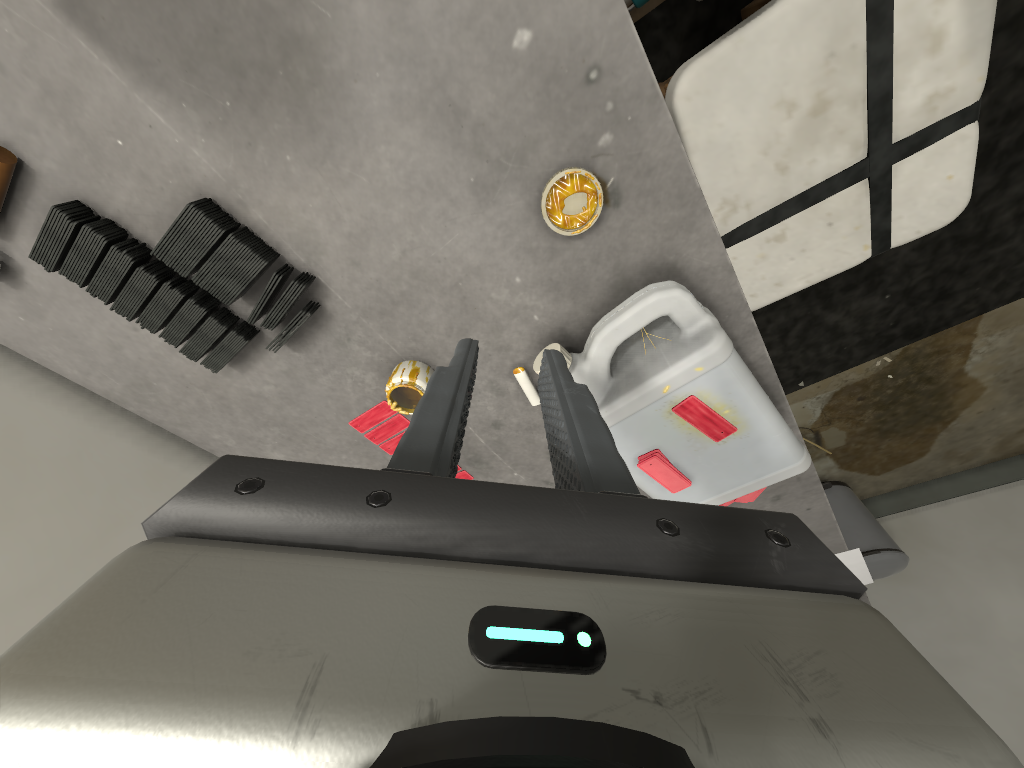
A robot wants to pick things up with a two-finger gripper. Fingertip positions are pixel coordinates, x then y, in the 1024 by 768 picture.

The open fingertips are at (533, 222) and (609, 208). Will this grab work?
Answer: Yes

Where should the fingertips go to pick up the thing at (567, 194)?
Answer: [[533, 223], [611, 175]]

